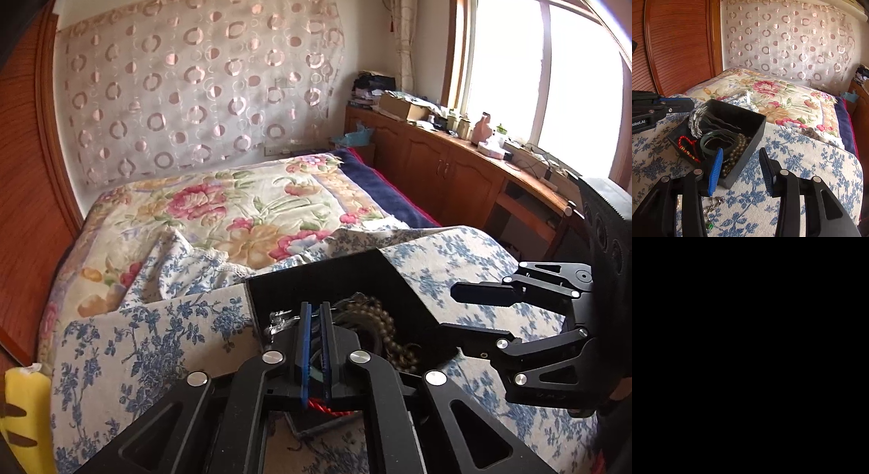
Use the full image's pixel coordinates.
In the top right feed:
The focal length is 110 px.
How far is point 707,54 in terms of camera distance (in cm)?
104.8

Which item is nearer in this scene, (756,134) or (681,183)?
(681,183)

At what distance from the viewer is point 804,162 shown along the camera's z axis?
7.23 inches

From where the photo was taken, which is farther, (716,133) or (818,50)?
(818,50)

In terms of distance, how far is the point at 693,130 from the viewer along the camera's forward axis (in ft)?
0.635

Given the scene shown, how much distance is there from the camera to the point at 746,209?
0.402 feet

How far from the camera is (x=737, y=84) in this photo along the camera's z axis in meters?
1.081

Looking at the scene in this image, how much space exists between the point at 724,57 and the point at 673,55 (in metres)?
1.539

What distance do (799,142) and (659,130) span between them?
0.346 meters

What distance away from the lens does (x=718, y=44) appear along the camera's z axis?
1770mm

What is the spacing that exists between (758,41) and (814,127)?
1705 mm

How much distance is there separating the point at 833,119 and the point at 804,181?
0.934 meters

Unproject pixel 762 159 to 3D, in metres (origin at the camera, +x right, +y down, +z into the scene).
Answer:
(0.011, 0.039, 0.101)

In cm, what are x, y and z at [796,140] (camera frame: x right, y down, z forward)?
(9.8, 4.7, 22.4)

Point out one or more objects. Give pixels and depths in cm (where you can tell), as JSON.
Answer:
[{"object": "silver chain", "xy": [713, 205]}, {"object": "black tray", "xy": [756, 131]}, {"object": "clear crystal bracelet", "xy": [695, 120]}, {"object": "green bangle", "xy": [714, 144]}, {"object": "red cord bracelet", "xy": [685, 146]}, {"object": "blue-flowered cloth", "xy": [805, 164], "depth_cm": 18.0}]

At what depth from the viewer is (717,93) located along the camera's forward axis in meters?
0.890

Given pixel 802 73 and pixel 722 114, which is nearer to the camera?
pixel 722 114

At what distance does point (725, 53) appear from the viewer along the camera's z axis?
1963 mm
